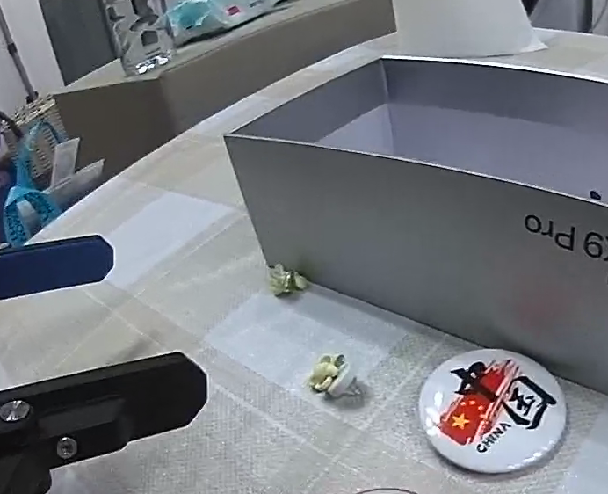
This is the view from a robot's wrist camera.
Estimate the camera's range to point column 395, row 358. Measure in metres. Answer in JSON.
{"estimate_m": 0.173}
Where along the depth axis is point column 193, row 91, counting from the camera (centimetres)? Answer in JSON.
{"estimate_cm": 51.3}
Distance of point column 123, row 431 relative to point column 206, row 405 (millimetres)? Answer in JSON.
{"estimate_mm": 74}
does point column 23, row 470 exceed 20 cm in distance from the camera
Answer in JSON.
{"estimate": false}
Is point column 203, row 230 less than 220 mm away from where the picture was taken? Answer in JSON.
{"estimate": false}
